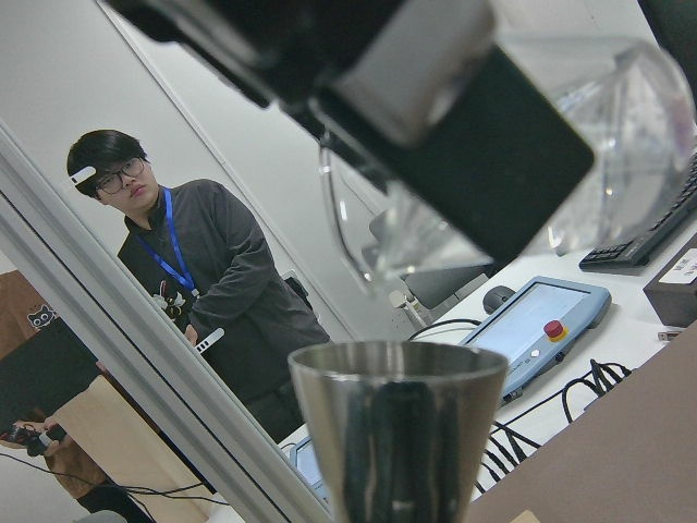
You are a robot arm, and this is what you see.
Question: What is the true 3D distance from the spot at pixel (210, 408) to the spot at pixel (23, 268) in centimeters?
Answer: 20

Question: Can you tell how far the spot at pixel (172, 425) is from the camera in centimeters?
Answer: 45

Question: Calculate the distance from the spot at pixel (538, 74) to the spot at pixel (172, 425). I need it in centimeters.
Answer: 42

Question: quick check: the spot at pixel (503, 498) or the spot at pixel (538, 74) closer to cam?
Answer: spot at pixel (538, 74)

Question: Estimate the real-world distance between the spot at pixel (503, 498) and the spot at pixel (161, 412). I need it in centimeters.
Answer: 35

Question: Find the distance between the spot at pixel (161, 412) and the camera. I need it in centimeters.
Answer: 45

Question: At what distance from the camera does the spot at pixel (210, 408) appear in centimeters?
Answer: 46

Question: Find the distance between the spot at pixel (23, 268) and the camera. I need it in centimeters.
Answer: 42

